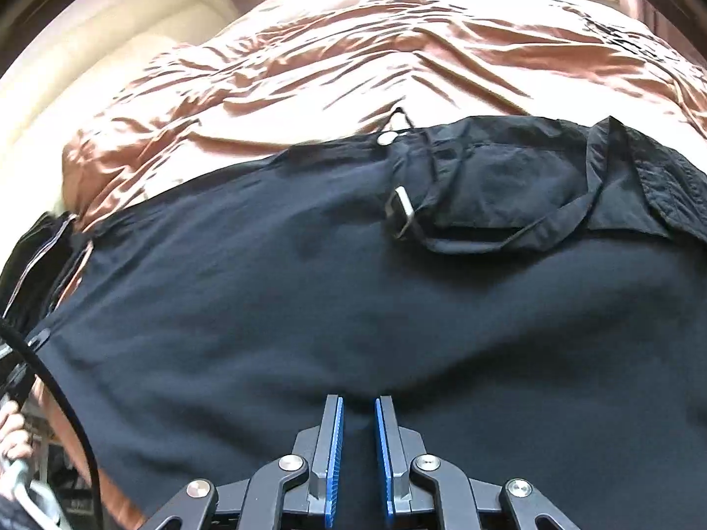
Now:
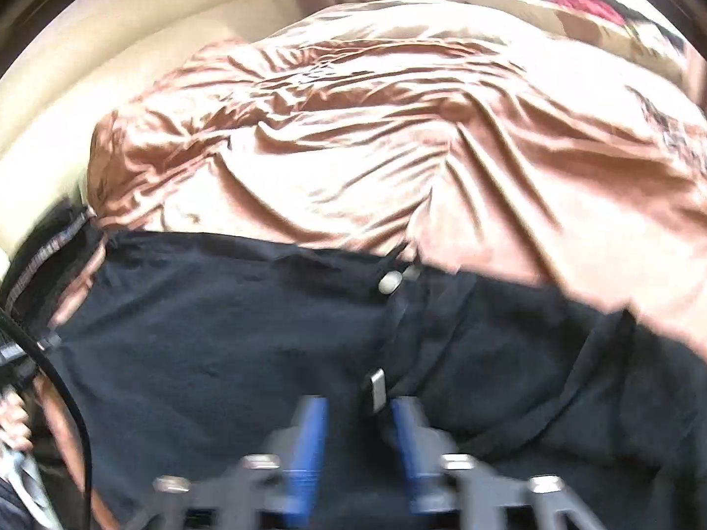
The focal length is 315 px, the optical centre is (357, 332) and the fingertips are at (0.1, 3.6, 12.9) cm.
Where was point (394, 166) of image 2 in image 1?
[364, 88]
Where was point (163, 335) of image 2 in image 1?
[162, 267]
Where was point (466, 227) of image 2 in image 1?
[444, 104]
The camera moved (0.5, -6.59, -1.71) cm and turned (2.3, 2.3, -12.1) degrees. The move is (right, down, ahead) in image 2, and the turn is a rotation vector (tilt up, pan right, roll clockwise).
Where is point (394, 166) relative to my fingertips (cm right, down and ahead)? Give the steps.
Match in image 1: (364, 88)
Lens distortion: too large to triangulate
Depth by eye ~ 27.3 cm
Right of the camera ~ 3.5 cm
Down from the camera ~ -16.1 cm
From the fingertips = (right, down, depth) - fingertips = (3.5, -16.1, 27.3) - (0.1, 3.6, 12.9) = (3.4, -19.7, 14.4) cm
Between the fingers? no
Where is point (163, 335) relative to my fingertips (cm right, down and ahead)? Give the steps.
Match in image 1: (162, 267)
Lens distortion: too large to triangulate
Depth by eye ~ 22.8 cm
Right of the camera ~ -16.3 cm
Down from the camera ~ 0.2 cm
From the fingertips = (right, down, depth) - fingertips = (-16.3, 0.2, 22.8) - (0.1, 3.6, 12.9) = (-16.4, -3.4, 9.9) cm
Between the fingers? no
